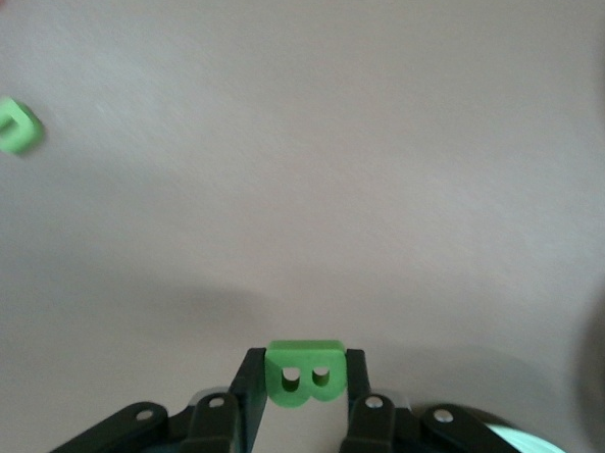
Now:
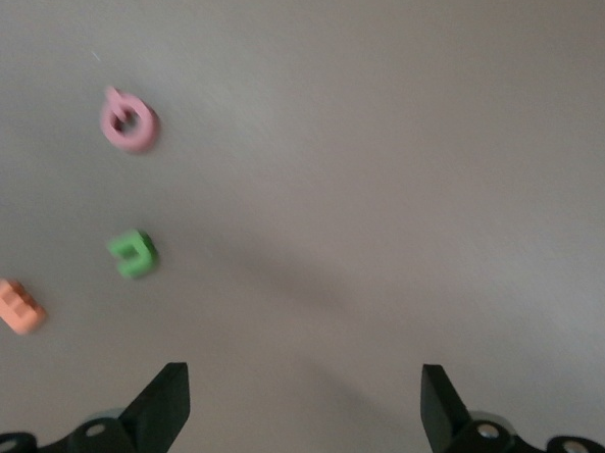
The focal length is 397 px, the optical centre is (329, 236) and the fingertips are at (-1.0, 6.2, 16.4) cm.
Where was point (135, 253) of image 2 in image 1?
[14, 124]
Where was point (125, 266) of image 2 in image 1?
[4, 138]
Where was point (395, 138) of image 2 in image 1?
out of view
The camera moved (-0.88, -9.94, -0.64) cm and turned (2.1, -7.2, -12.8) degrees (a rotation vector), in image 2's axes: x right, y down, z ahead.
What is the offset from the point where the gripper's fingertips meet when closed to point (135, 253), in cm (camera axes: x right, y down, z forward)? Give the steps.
In image 1: (14, 124)
Lens distortion: small
With the camera's turn undone = (14, 124) rotated by (-2.1, 7.2, 12.8) degrees = (118, 92)
Disparity in y = 92 - 253 = -161 px
Pixels from centre = 92 - 236 = -144 px
Depth = (focal length * move down - pixels from centre * move ahead) / disparity = (397 * (-9.94) - (-144) * (-0.64)) / (-161) = (-3946.18 - 92.16) / (-161) = -4038.34 / (-161) = 25.1 cm
Right of the camera = (x - centre x) * depth / focal length = (135 - 329) * 25.1 / 397 = -12.3 cm
Down from the camera = (y - centre y) * depth / focal length = (253 - 236) * 25.1 / 397 = 1.1 cm
Offset = (right, down, depth) - fingertips = (-12.3, 1.1, 25.1) - (-1.0, 6.2, 16.4) = (-11.3, -5.1, 8.7) cm
Between the fingers? no
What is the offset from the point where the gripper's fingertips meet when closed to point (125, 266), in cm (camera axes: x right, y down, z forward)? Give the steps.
In image 1: (4, 138)
Lens distortion: small
With the camera's turn undone = (4, 138) rotated by (-2.1, 7.2, 12.8) degrees = (107, 103)
Disparity in y = 103 - 266 = -163 px
Pixels from centre = 103 - 236 = -133 px
Depth = (focal length * move down - pixels from centre * move ahead) / disparity = (397 * (-9.94) - (-133) * (-0.64)) / (-163) = (-3946.18 - 85.12) / (-163) = -4031.3 / (-163) = 24.7 cm
Right of the camera: about -12.8 cm
Down from the camera: about 1.8 cm
Offset = (right, down, depth) - fingertips = (-12.8, 1.8, 24.7) - (-1.0, 6.2, 16.4) = (-11.8, -4.4, 8.3) cm
Between the fingers? no
